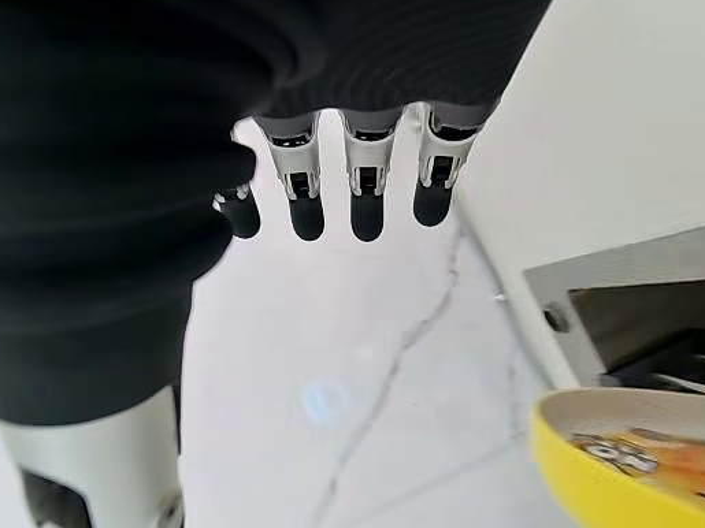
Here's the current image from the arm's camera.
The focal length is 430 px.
Measured from the camera, the closer of the spot at pixel (x=507, y=275) and the spot at pixel (x=482, y=118) is the spot at pixel (x=482, y=118).
The camera is separated from the spot at pixel (x=256, y=267) by 54 cm.
The vector from the spot at pixel (x=325, y=415) to the spot at pixel (x=256, y=402) has a length of 9 cm.
The spot at pixel (x=507, y=275) and the spot at pixel (x=397, y=26) are 45 cm apart.
